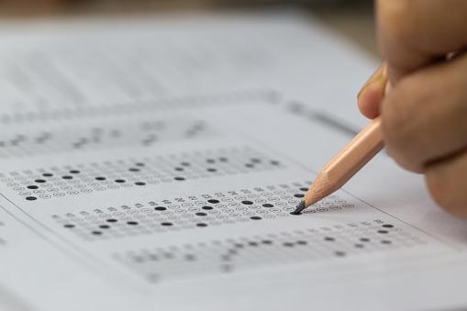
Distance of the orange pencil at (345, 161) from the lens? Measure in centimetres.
41.8
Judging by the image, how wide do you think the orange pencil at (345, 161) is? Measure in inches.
0.3
